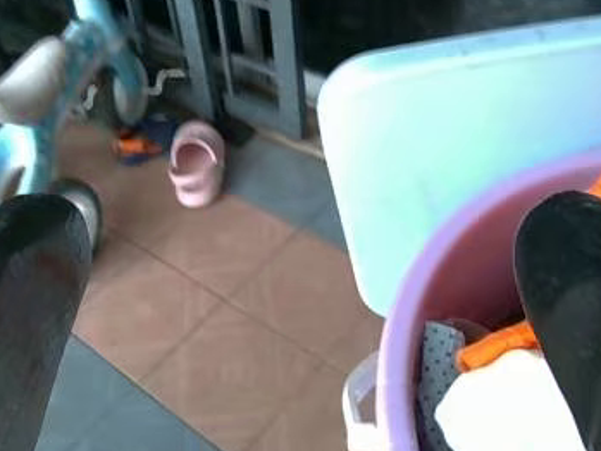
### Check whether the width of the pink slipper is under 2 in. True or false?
False.

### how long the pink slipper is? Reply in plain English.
The longest side of the pink slipper is approximately 6.3 in.

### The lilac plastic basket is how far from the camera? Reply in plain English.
Relative to the camera, the lilac plastic basket sits at a depth of 13.7 in.

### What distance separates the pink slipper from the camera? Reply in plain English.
Along the camera's viewing axis, the pink slipper is 49.1 in out.

